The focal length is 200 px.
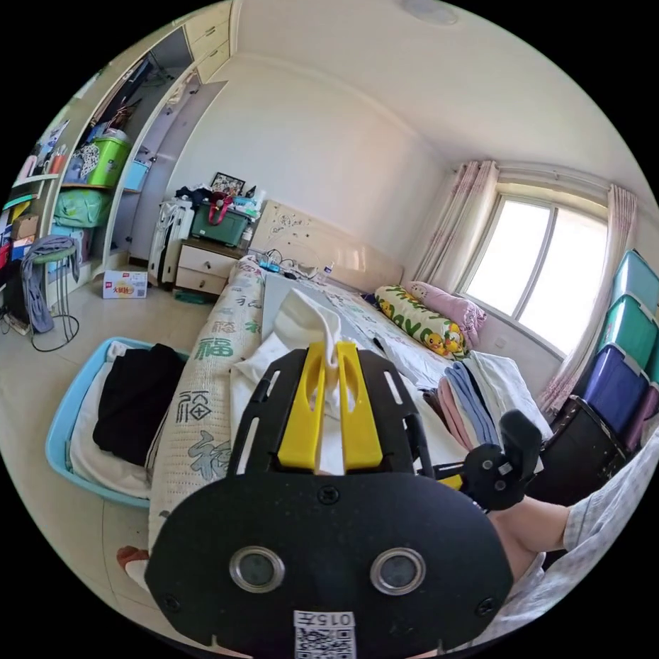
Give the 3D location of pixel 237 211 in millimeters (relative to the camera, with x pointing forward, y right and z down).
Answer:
(1325, -730, -937)

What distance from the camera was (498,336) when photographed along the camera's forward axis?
1.29 m

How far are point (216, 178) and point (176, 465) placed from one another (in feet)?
7.18

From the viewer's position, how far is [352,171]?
1.70m

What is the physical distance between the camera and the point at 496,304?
1530mm

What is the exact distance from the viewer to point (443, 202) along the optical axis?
6.298 ft

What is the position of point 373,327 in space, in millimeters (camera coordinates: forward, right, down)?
(1132, 252, -15)

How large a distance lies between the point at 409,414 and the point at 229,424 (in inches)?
10.24

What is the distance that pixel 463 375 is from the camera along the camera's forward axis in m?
0.49

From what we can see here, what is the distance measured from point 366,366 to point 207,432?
24.6 centimetres

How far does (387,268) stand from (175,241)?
2.23 m

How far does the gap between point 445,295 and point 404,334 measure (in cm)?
53.4

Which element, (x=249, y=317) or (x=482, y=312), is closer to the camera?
(x=249, y=317)

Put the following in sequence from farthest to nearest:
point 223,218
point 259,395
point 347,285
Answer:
point 347,285, point 223,218, point 259,395

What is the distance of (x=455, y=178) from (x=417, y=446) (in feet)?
9.60

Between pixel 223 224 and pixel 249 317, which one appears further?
pixel 223 224

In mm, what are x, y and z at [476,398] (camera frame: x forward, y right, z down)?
(430, 399, 183)

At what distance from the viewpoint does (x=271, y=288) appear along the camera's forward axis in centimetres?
96.9

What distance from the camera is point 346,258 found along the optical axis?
6.932 ft

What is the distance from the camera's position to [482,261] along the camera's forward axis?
1.71 meters

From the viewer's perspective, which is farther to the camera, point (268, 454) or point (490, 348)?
point (490, 348)

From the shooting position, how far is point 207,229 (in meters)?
1.33

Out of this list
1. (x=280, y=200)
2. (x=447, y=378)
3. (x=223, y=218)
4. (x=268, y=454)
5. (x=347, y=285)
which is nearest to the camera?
(x=268, y=454)
